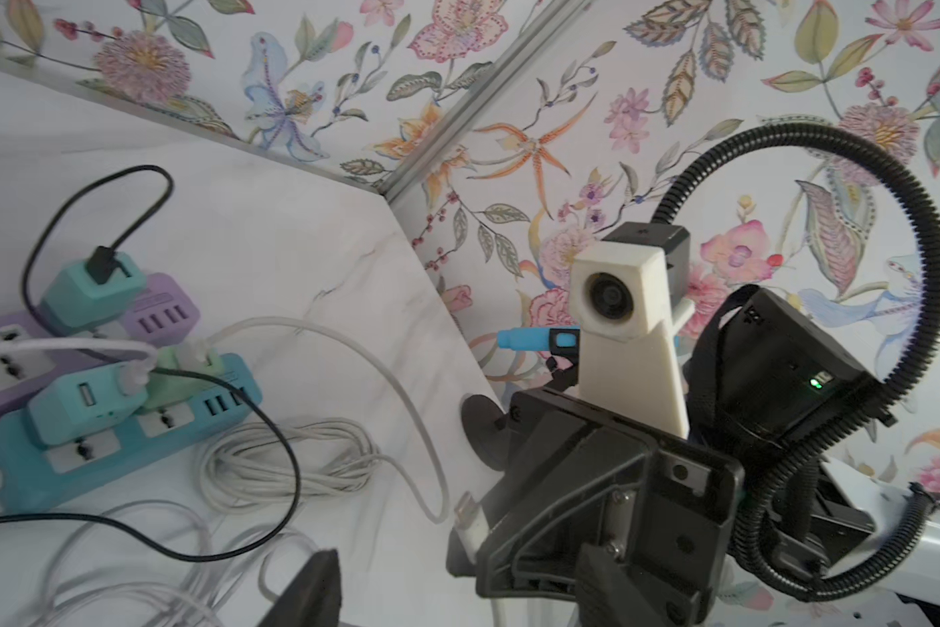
> If you counted objects on each side of the photo's vertical midline, which side's count, right or left, would leave out the blue power strip?
Right
> Bucketing x into two bins where bin 0 is the right half, which does the plug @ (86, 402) fall in, column 1 or column 0?
Column 1
> If the robot turned its wrist camera as little as possible so that the plug ended up dead centre, would it turn right or left?
Left
